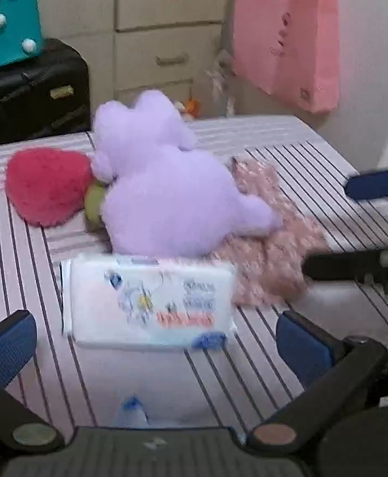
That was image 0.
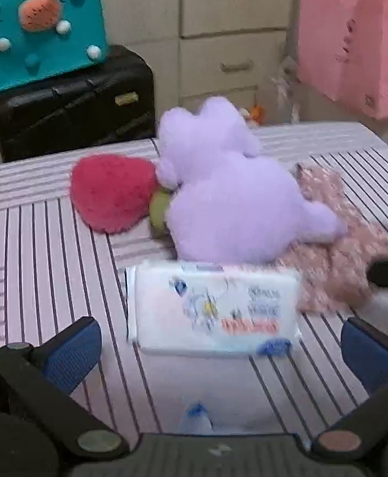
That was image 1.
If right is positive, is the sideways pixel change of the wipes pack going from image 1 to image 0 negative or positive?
negative
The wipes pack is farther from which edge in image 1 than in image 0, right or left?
left
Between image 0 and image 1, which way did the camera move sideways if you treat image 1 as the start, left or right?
right
